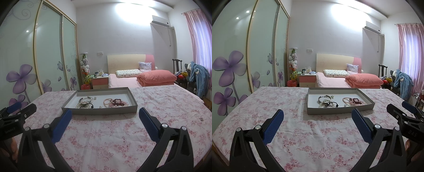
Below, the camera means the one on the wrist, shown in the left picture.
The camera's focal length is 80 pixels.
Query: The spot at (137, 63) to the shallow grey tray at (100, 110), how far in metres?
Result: 2.31 meters
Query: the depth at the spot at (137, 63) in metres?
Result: 2.24 meters
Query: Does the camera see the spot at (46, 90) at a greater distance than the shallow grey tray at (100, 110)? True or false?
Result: true
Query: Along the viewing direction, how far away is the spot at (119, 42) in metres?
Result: 2.16 meters
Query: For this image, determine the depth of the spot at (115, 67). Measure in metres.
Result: 2.33 meters
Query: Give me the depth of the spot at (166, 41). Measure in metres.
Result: 1.98 meters
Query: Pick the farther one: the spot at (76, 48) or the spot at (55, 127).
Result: the spot at (76, 48)
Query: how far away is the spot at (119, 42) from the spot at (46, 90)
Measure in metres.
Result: 2.24 meters
